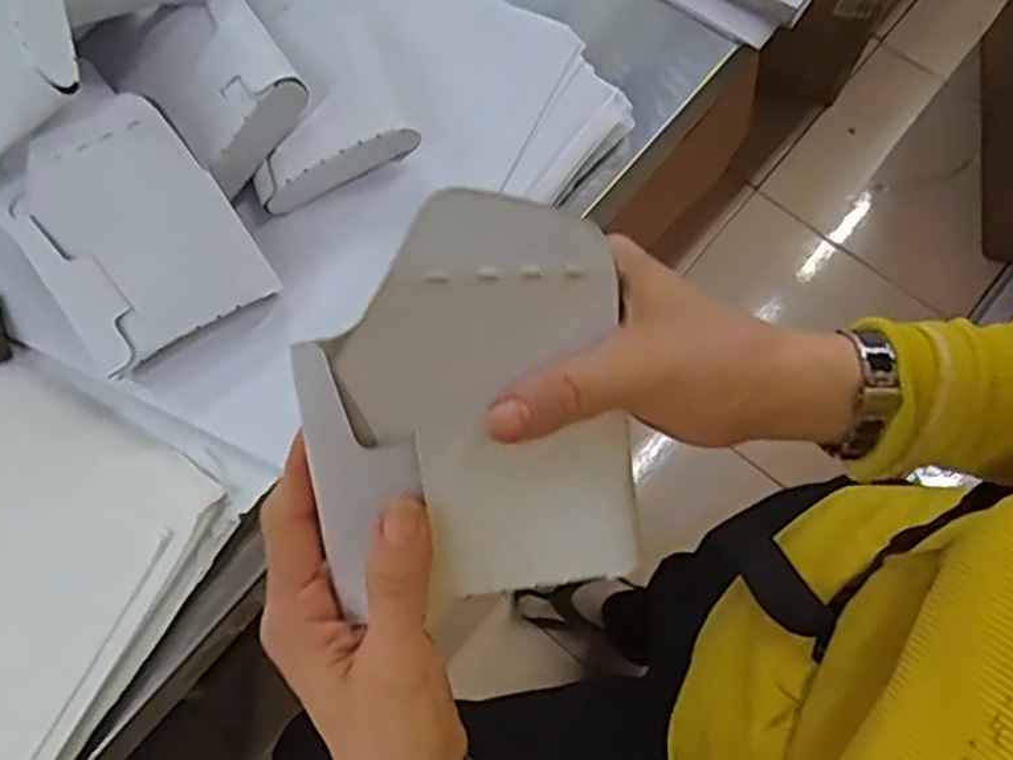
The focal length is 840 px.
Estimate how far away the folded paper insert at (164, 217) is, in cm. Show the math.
Edge pixels: (58, 126), (192, 332)
Real size: about 14.6 cm
Size in pixels = sqrt((192 - 58)^2 + (332 - 126)^2) = 246 px
Distance = focal length * real size / size in pixels = 840 * 14.6 / 246 = 49.9 cm
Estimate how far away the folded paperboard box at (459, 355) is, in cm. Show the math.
Edge pixels: (464, 187), (464, 598)
Real size: about 13.9 cm
Size in pixels = 598 - 187 = 411 px
Distance = focal length * real size / size in pixels = 840 * 13.9 / 411 = 28.4 cm
